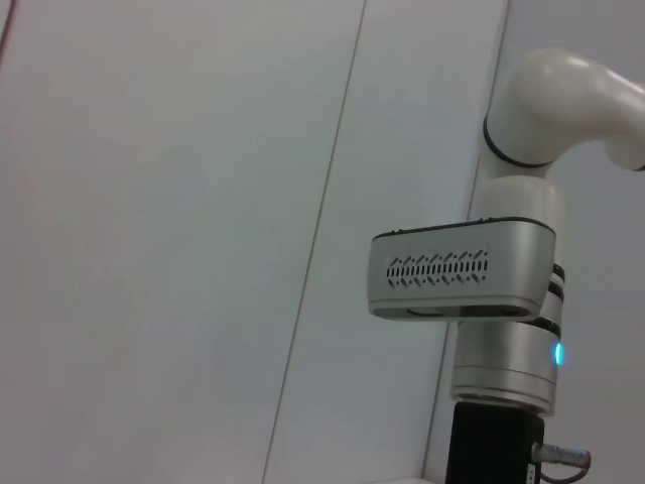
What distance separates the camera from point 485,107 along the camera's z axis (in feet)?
3.41

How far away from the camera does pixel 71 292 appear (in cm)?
50.3

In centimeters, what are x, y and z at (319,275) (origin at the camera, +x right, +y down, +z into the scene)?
(0.5, 3.8, 74.7)

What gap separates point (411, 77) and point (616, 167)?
1.097 ft

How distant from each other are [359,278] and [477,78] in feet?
1.40

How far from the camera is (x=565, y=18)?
1.00 m

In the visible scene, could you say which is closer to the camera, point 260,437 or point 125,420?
point 125,420

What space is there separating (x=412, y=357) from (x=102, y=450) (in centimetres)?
51.7

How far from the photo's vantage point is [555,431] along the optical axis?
2.882 ft

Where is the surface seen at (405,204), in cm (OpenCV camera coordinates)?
(12.9, -5.9, 88.1)

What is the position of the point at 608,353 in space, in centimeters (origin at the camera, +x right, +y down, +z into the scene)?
(40.7, 15.1, 86.2)

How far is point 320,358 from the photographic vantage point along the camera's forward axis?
0.76 metres

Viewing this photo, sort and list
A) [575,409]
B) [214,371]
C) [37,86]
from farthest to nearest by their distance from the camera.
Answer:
1. [575,409]
2. [214,371]
3. [37,86]

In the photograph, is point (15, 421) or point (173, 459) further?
point (173, 459)

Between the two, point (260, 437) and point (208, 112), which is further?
point (260, 437)

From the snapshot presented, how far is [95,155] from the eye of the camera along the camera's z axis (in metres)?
0.51

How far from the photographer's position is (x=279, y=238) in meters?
0.69

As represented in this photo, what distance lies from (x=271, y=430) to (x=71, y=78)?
0.43 meters

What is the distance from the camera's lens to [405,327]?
908 mm

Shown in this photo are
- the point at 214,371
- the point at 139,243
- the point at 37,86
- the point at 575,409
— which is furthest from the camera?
the point at 575,409

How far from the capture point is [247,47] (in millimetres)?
625

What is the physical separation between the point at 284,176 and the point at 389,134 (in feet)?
0.70

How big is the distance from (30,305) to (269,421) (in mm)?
317
